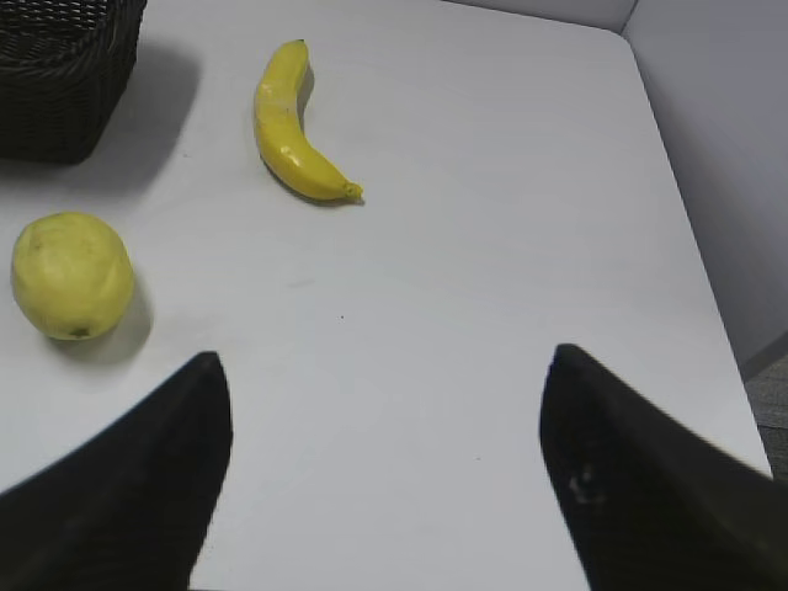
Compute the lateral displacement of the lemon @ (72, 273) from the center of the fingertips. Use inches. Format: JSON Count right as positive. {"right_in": -6.7}
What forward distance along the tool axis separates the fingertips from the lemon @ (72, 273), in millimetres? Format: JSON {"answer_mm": 208}
